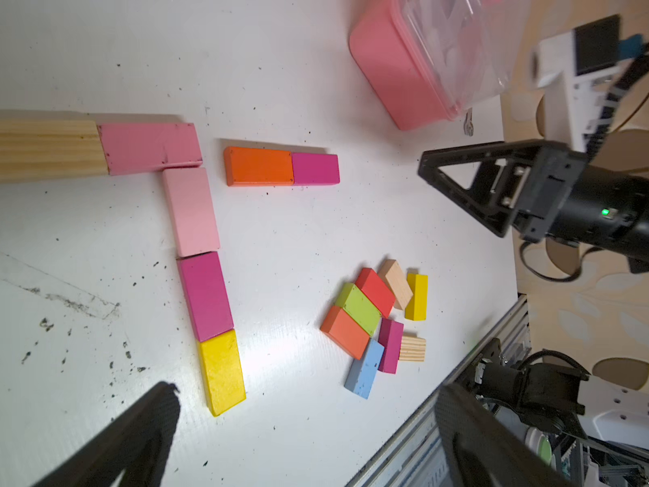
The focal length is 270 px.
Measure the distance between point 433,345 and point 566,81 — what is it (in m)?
0.34

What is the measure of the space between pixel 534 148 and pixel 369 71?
0.20m

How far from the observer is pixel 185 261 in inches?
7.69

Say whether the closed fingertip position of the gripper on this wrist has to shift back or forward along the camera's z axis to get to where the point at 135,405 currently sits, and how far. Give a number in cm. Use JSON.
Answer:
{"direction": "back", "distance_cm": 1.9}

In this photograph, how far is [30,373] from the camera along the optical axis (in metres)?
0.15

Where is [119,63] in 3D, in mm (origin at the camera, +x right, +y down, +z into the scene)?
(-144, -118, 181)

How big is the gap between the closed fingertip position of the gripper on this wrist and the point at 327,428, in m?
0.24

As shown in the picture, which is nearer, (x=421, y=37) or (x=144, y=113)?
(x=144, y=113)

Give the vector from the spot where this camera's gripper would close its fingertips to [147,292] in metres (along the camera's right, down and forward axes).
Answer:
(-0.124, -0.017, 0.096)

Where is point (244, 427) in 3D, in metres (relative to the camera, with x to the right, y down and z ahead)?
(-0.071, 0.153, 0.237)

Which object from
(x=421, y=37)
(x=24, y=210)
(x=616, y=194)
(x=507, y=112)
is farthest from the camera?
(x=507, y=112)

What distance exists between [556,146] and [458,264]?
12.14 inches

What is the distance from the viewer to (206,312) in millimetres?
205

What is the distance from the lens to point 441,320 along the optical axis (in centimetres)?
44.9

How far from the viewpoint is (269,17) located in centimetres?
25.7

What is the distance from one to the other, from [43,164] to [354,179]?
0.27 metres

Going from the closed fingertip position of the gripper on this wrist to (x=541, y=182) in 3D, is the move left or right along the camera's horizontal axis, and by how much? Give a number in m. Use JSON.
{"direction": "right", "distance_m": 0.165}

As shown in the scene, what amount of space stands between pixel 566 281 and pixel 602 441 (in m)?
0.35

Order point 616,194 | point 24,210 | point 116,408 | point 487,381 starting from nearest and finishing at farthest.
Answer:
point 24,210 < point 116,408 < point 616,194 < point 487,381

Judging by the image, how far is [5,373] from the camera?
145 millimetres

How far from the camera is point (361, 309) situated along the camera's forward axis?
1.017ft

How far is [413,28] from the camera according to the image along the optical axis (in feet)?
0.89

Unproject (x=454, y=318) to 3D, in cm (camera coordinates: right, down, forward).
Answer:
(22.0, 12.0, 47.8)

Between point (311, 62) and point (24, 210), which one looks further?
point (311, 62)

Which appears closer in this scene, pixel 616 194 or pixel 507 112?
pixel 616 194

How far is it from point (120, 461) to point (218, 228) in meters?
0.18

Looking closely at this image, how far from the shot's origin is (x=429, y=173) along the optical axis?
24.3cm
